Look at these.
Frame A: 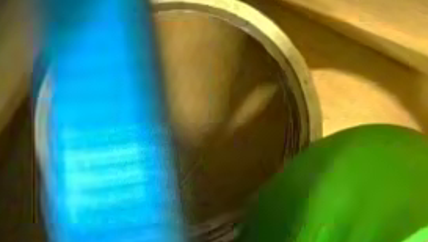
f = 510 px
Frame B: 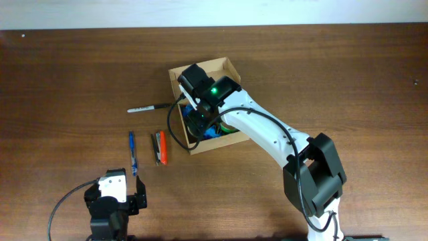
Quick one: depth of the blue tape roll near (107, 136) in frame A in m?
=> 0.100m
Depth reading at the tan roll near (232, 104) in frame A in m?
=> 0.181m
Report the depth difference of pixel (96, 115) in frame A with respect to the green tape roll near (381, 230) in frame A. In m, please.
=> -0.023m
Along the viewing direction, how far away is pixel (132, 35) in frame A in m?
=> 0.097m
